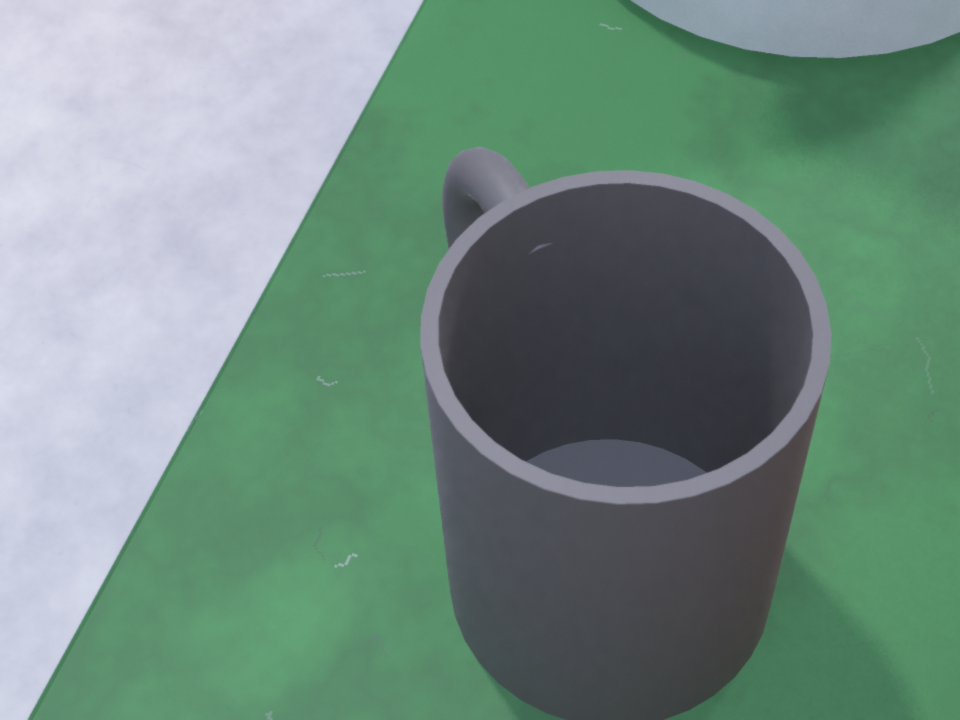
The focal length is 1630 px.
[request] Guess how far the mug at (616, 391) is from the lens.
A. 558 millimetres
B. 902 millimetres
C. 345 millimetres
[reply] C.
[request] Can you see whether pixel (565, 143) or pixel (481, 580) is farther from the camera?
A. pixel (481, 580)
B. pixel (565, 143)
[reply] B.
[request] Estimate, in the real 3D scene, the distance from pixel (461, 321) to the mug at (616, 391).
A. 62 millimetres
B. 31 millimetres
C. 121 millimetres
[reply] A.
